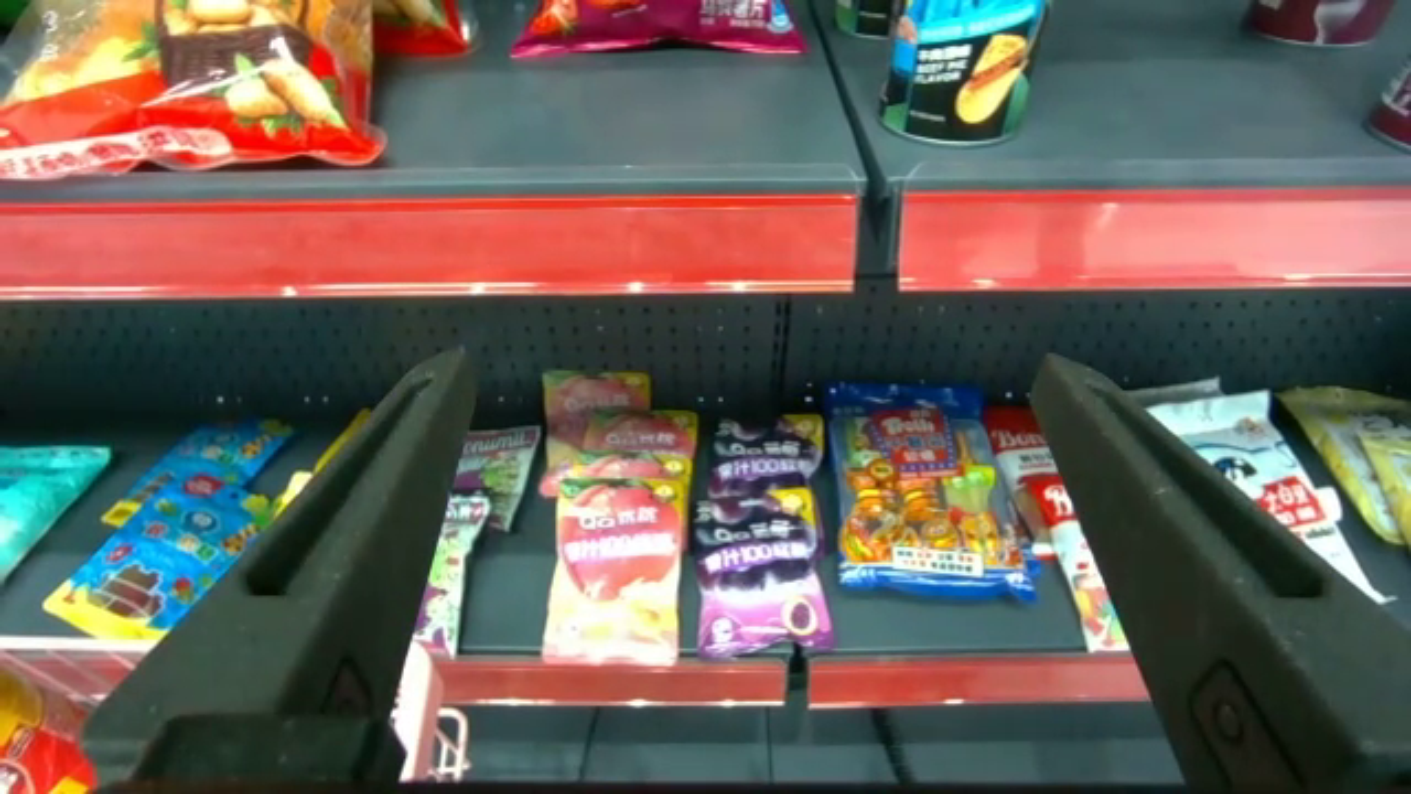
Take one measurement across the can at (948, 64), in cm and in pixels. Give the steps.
Physical size ≈ 6.0 cm
Opposite edges: (890, 54), (1029, 78)
Size in pixels = √((1029 - 890)² + (78 - 54)²) = 141 px
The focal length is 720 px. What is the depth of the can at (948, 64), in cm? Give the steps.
Depth = focal length · physical size / size in pixels = 720 · 6.0 / 141 = 30.6 cm
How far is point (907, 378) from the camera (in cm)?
76.2
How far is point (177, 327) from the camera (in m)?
0.707
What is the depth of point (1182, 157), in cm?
30.1
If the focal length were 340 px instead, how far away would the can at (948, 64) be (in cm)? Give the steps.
Depth = focal length · physical size / size in pixels = 340 · 6.0 / 141 = 14.5 cm
